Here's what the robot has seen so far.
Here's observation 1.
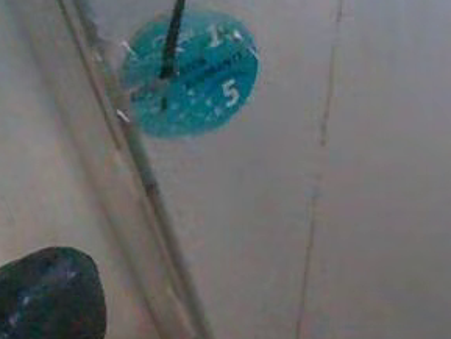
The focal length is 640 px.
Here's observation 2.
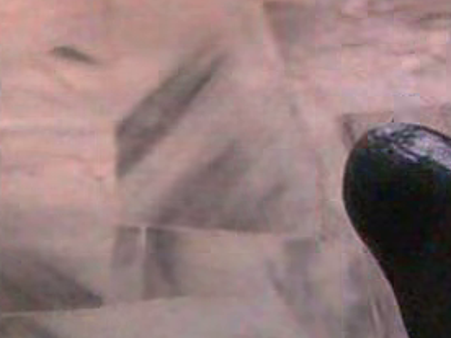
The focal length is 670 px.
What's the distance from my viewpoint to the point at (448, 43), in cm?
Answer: 130.0 cm.
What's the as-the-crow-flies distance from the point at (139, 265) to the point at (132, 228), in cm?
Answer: 6.7 cm.
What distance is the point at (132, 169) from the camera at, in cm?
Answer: 107.7 cm.
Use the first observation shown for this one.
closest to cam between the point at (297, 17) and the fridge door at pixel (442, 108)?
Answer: The point at (297, 17).
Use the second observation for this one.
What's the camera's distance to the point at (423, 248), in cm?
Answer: 9.1 cm.
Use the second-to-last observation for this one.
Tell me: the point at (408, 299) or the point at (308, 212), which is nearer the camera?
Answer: The point at (308, 212).
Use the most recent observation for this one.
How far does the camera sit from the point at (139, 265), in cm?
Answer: 96.0 cm.
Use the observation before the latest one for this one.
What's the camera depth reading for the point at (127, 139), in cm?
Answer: 36.2 cm.
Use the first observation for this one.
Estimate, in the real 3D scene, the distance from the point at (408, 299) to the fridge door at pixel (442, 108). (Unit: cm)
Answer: 15.8 cm.
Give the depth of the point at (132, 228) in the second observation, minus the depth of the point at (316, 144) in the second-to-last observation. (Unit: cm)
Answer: 59.5 cm.
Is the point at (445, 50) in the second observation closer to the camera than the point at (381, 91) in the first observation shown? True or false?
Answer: False.
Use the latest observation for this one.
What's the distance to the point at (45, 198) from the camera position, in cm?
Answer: 102.9 cm.
